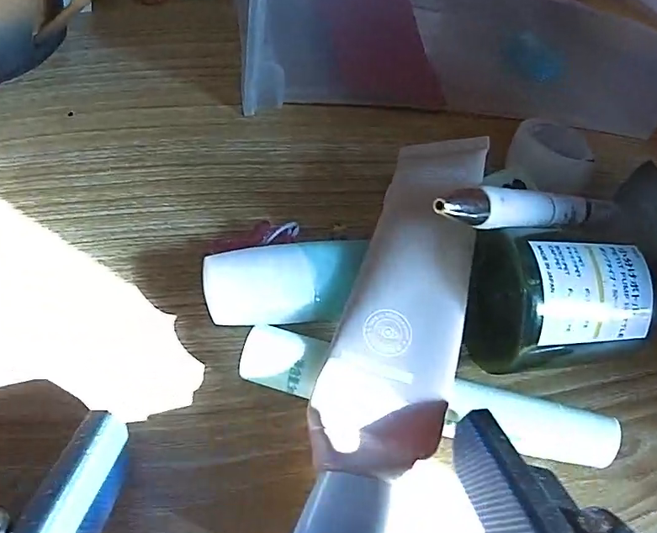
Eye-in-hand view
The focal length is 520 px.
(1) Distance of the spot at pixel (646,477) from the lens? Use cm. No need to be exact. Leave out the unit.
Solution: 13
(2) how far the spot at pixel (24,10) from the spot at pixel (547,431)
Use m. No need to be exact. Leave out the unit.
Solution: 0.28
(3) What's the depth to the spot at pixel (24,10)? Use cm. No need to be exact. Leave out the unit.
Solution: 20
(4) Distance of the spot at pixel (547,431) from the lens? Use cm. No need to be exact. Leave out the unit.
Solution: 13
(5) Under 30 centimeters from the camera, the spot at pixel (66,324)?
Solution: yes
